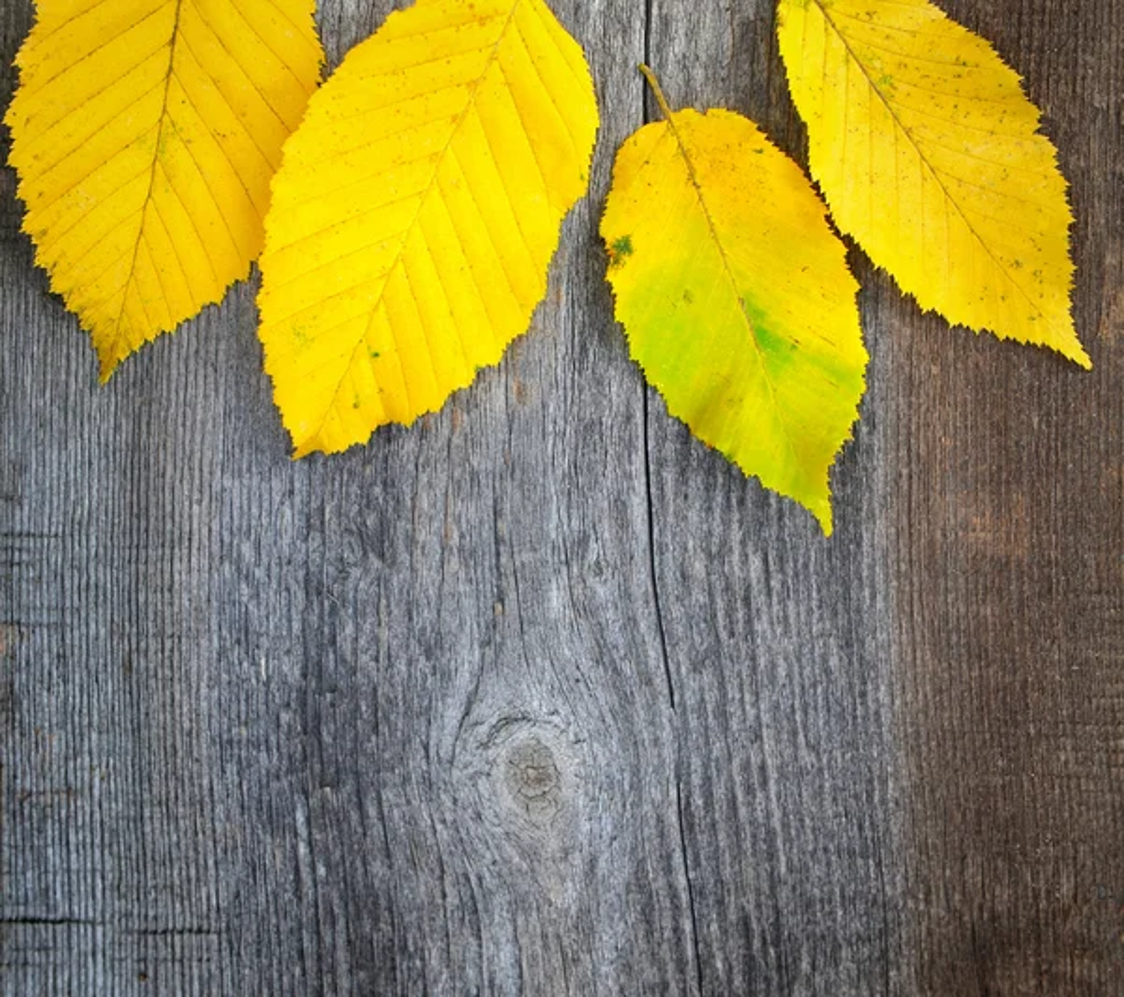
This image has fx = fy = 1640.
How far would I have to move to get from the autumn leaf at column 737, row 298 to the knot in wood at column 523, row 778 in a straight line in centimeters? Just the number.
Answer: 9.3
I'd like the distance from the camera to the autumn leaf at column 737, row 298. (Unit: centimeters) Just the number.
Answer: 27.1
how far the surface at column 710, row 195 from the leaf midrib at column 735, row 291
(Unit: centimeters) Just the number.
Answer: 1.7
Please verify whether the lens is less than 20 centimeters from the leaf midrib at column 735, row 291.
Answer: No.
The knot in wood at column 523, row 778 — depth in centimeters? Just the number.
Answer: 29.3
